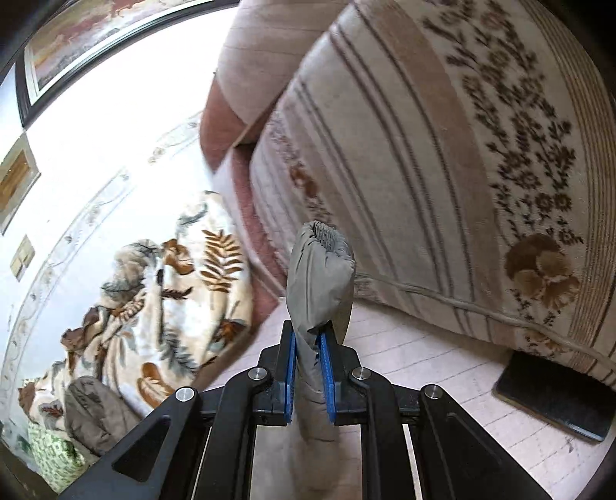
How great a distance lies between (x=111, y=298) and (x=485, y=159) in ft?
2.55

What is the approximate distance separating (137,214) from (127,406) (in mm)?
581

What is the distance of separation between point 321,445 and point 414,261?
22.4cm

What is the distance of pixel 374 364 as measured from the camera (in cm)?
27.7

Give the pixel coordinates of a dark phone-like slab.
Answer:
(558, 396)

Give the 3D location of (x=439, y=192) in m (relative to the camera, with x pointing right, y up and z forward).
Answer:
(0.094, 0.051, 0.140)

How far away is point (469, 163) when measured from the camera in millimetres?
105

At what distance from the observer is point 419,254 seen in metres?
0.19

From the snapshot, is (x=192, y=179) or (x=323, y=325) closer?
(x=323, y=325)

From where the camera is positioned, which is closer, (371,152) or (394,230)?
(371,152)

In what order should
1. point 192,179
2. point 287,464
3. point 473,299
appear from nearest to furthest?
1. point 473,299
2. point 287,464
3. point 192,179

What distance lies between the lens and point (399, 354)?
26.5 cm

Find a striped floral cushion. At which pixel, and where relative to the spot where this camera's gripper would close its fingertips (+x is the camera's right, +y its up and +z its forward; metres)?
(443, 173), offset (0.090, 0.097, -0.002)

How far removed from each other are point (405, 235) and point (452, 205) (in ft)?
0.21

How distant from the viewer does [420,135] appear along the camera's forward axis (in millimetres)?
125

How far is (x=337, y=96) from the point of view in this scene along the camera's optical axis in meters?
0.16

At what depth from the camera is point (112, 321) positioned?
1.539 feet

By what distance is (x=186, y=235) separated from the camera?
0.54 meters

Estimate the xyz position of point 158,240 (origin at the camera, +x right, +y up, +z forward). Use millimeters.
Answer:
(-481, 80, 672)
